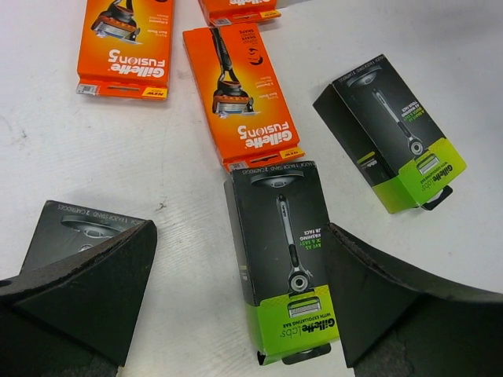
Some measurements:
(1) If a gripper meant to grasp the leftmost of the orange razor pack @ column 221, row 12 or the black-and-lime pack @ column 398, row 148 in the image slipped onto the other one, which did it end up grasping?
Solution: The black-and-lime pack.
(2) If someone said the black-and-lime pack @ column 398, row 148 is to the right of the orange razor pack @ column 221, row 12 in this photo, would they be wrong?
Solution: No.
